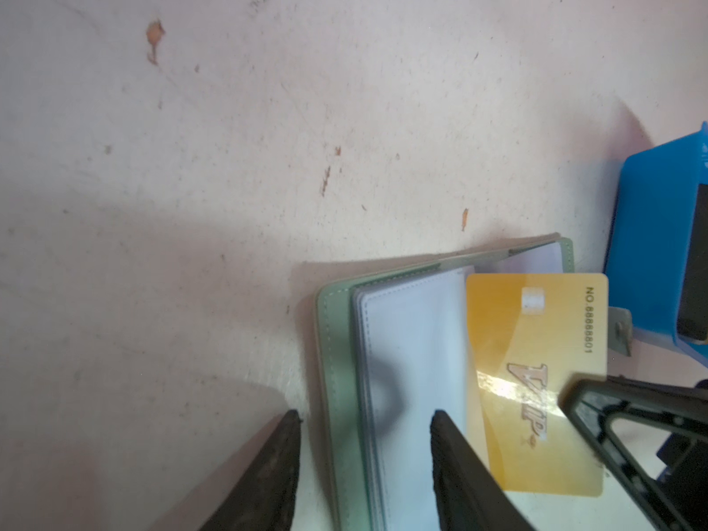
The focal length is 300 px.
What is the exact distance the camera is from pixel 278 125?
9.4 centimetres

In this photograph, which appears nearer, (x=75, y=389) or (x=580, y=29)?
(x=75, y=389)

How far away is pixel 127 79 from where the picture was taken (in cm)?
7.7

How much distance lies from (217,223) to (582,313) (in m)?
0.135

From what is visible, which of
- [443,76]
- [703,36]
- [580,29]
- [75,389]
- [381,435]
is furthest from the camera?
[703,36]

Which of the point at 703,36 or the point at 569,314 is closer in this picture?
the point at 569,314

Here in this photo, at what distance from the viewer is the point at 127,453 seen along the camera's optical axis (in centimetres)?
8.0

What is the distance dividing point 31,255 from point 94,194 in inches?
0.70

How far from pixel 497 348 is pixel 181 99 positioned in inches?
5.36

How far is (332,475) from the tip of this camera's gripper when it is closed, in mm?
20

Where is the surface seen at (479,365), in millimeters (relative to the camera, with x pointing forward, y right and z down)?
(124, 53, 39)

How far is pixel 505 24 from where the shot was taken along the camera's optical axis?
0.143 meters

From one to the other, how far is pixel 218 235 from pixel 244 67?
4.8 centimetres

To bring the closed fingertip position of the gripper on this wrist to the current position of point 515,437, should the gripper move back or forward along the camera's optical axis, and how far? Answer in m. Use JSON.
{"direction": "forward", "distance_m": 0.027}

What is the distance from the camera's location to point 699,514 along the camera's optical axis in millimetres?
109

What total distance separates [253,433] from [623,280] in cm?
22.8

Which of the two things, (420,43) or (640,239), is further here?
(640,239)

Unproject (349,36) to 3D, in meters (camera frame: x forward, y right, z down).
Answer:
(0.104, -0.001, -0.076)

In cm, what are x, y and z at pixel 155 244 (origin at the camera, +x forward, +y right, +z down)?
(8.1, -5.3, -0.5)

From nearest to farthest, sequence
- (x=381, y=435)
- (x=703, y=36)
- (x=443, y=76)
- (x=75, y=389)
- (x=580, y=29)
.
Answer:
(x=75, y=389)
(x=381, y=435)
(x=443, y=76)
(x=580, y=29)
(x=703, y=36)

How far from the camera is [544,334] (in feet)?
0.382

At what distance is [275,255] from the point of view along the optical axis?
96 millimetres

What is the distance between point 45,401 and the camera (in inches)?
2.87

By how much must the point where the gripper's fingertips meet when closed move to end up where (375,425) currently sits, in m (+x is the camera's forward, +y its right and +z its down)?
(0.005, 0.004, 0.000)

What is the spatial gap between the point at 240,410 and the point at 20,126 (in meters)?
0.084

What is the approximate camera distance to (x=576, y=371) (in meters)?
0.115

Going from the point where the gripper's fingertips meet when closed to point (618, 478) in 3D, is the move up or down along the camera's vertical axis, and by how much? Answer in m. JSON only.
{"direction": "down", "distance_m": 0.027}
